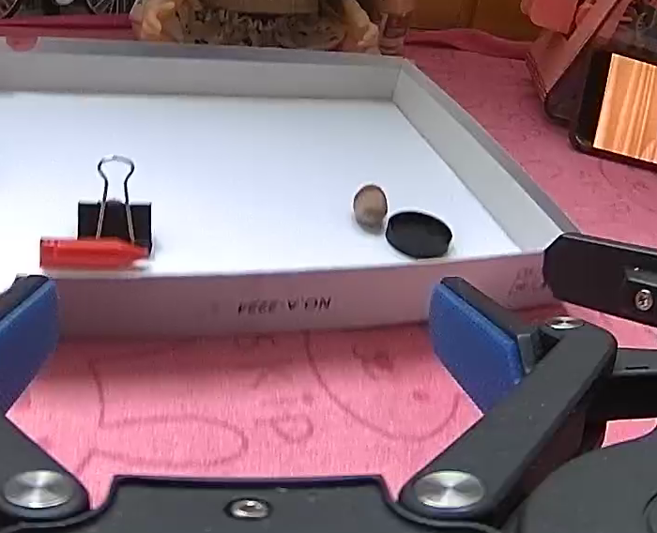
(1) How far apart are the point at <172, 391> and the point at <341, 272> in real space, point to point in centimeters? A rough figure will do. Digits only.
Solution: 8
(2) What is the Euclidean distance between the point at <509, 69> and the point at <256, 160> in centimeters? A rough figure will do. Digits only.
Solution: 33
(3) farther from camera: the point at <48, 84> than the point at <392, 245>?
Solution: yes
